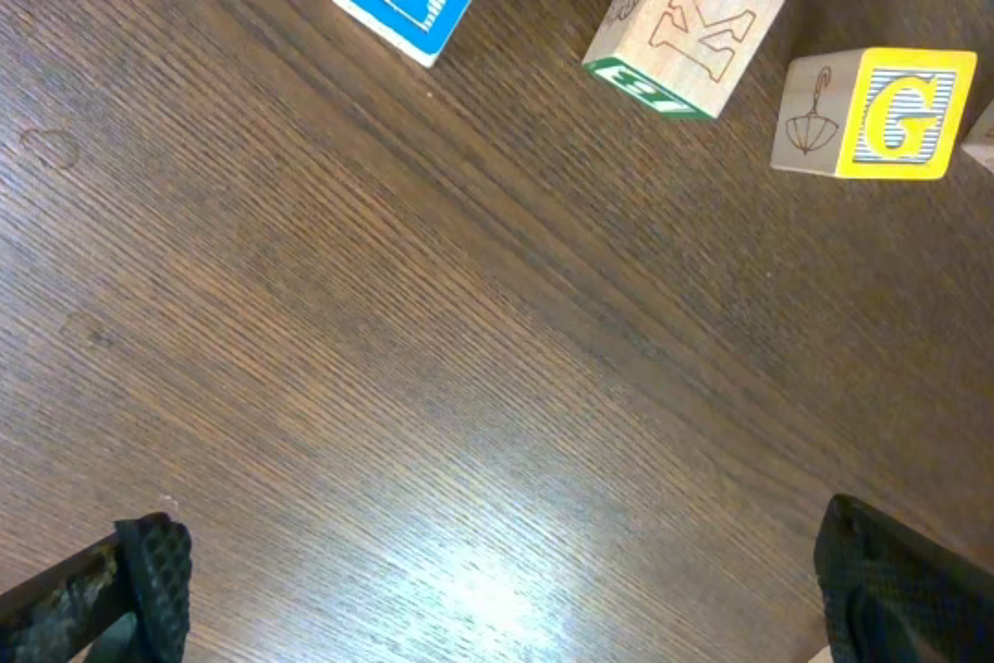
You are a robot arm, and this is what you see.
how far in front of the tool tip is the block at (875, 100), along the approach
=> About 3.3in along the axis.
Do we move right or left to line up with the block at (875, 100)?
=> For the block at (875, 100), it's right.
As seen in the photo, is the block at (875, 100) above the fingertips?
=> Yes.
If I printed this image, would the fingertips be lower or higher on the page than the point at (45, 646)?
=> In the image, the fingertips appear higher than the point at (45, 646).
